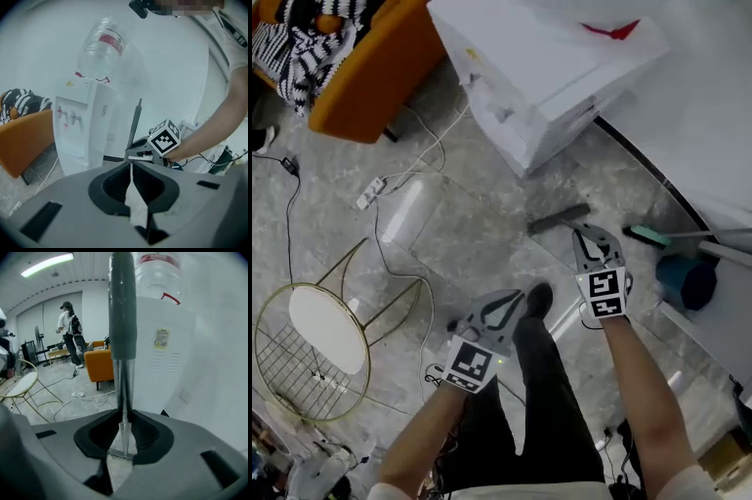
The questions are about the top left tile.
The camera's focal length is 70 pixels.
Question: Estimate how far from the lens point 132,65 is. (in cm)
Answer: The depth is 59.0 centimeters.

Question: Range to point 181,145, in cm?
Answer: Approximately 16.8 centimeters.

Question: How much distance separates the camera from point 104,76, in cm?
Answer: 38.8 centimeters or so.

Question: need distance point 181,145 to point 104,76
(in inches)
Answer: That's roughly 19.6 inches.

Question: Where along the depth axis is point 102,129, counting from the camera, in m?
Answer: Looks like 0.503 meters.

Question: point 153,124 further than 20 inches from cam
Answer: yep

